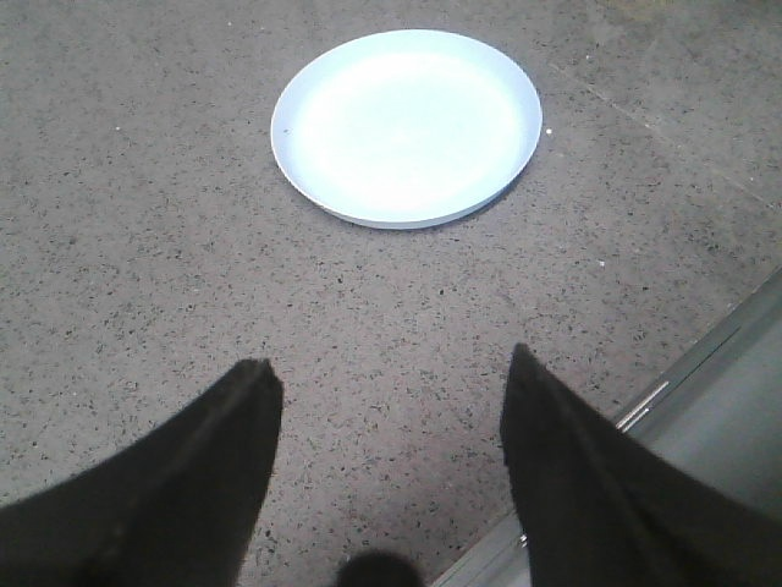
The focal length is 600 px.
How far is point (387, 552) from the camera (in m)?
0.278
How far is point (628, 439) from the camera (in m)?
0.088
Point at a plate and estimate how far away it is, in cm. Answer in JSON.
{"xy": [403, 129], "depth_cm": 42.5}
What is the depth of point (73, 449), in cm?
31.8
